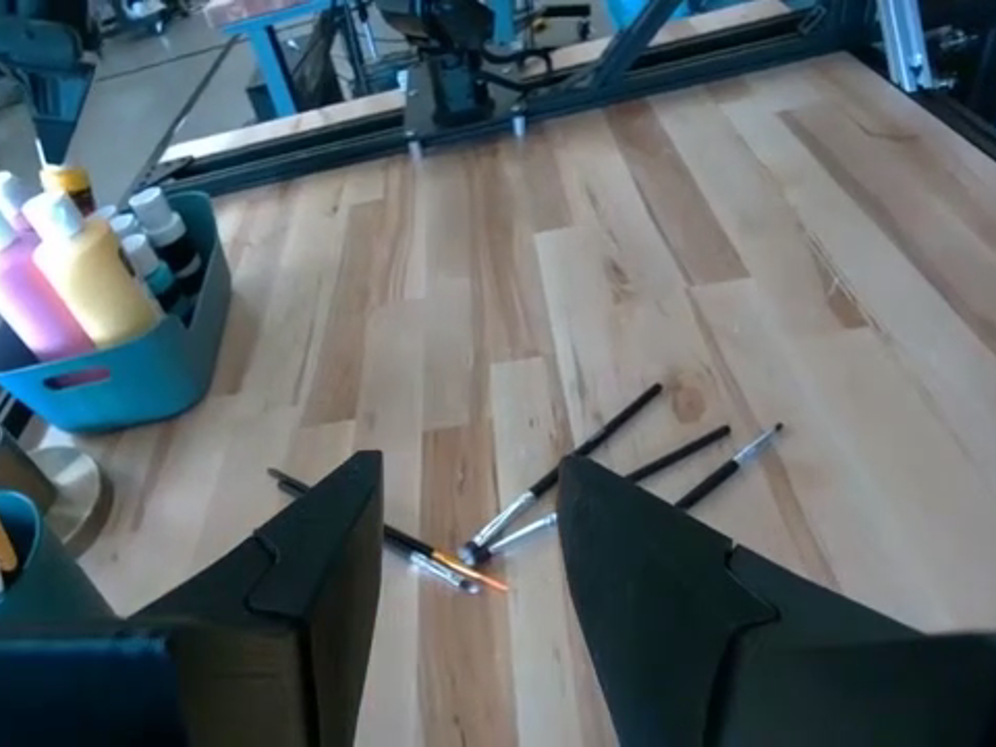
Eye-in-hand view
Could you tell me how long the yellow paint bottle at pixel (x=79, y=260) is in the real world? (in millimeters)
101
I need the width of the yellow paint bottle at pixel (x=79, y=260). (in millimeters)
48
